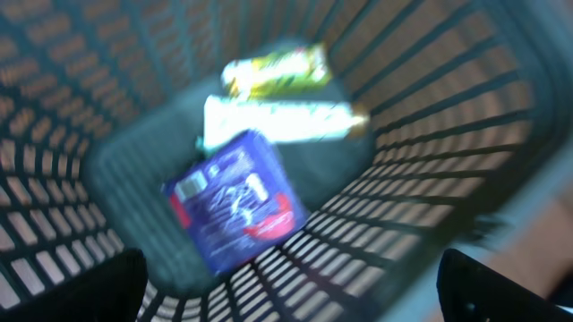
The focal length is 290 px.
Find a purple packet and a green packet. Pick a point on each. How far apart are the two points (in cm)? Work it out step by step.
Purple packet: at (242, 211), depth ≈ 31.0 cm
Green packet: at (291, 72), depth ≈ 38.1 cm
Difference across the image ≈ 17.9 cm
Depth difference = 38.1 - 31.0 = 7.1 cm
Distance = sqrt(difference across the image^2 + depth difference^2) = sqrt(17.9^2 + 7.1^2) = 19.3 cm
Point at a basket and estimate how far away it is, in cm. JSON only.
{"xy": [452, 65], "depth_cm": 28.6}
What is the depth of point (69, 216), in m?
0.27
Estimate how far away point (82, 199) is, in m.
0.32
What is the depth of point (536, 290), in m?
0.51
